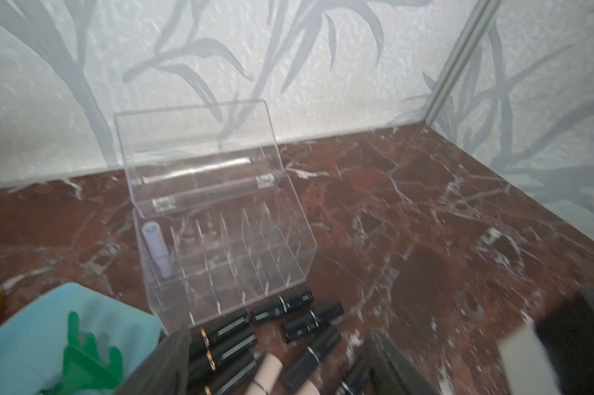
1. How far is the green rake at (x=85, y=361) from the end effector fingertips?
24.2 cm
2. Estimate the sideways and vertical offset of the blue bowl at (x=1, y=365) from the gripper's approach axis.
left 25.4 cm, down 14.1 cm
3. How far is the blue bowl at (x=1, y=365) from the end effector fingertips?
30.0 cm
